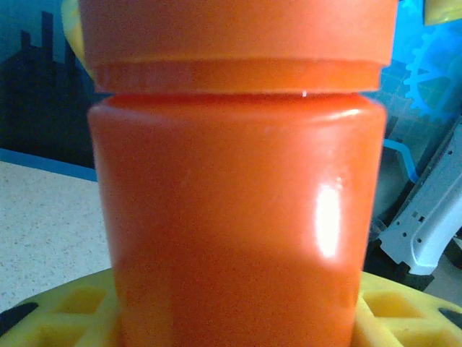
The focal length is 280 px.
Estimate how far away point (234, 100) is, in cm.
4.3
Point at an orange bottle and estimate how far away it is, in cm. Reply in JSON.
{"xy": [238, 175], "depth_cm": 4.3}
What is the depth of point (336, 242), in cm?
5.0
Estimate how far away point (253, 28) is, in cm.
4.0
